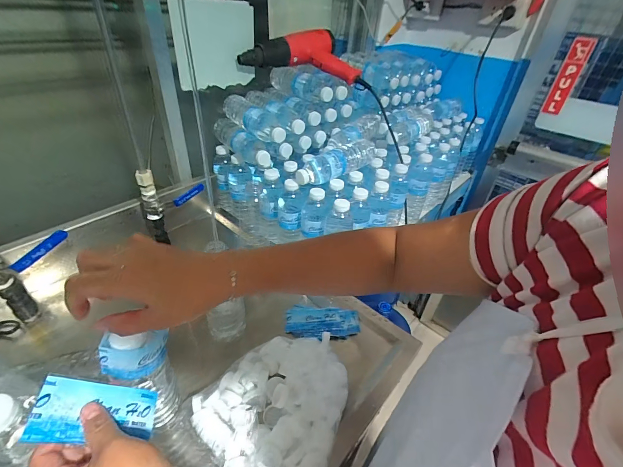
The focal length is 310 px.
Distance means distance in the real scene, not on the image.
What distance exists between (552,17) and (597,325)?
1.118 metres

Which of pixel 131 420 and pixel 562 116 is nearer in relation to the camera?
pixel 131 420

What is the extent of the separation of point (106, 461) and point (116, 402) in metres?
0.067

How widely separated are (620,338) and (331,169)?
0.538 metres

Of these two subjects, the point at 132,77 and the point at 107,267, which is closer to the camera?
the point at 107,267

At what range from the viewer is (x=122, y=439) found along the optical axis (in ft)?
0.782

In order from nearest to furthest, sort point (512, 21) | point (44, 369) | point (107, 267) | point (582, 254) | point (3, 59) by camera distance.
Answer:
point (582, 254) < point (107, 267) < point (44, 369) < point (3, 59) < point (512, 21)

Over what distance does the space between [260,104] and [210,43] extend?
26.8 centimetres

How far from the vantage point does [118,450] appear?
22.9 centimetres

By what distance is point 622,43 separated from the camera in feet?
4.886

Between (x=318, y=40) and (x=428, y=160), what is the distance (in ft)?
1.356

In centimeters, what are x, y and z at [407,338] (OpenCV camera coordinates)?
(17.1, 18.8, 55.6)

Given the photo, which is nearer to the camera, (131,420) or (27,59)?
(131,420)

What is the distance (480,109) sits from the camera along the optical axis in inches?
42.63

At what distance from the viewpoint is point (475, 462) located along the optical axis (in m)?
0.178

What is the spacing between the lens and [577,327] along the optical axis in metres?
0.182

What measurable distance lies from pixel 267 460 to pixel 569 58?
4.030 ft

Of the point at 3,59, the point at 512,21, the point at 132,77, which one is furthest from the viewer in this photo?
the point at 512,21

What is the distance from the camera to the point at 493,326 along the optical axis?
0.248 meters

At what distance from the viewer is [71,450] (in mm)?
249

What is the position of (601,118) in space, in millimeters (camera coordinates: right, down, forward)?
(915, -363, 980)

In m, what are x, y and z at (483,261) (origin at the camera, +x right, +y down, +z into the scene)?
(0.156, 0.025, 0.281)

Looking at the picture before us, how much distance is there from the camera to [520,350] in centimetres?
19.9
